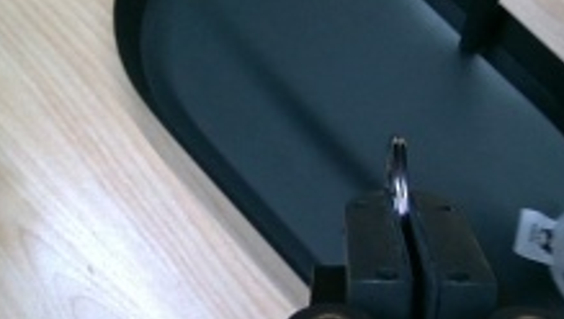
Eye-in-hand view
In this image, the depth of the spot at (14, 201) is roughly 12.0 inches.
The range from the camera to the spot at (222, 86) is 11.8 inches.
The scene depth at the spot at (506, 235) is 10.0 inches.
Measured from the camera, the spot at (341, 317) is 2.9 inches away.
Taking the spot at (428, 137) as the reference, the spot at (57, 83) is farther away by 1.7 inches.
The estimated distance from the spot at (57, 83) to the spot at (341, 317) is 11.1 inches.
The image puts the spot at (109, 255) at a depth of 11.3 inches.
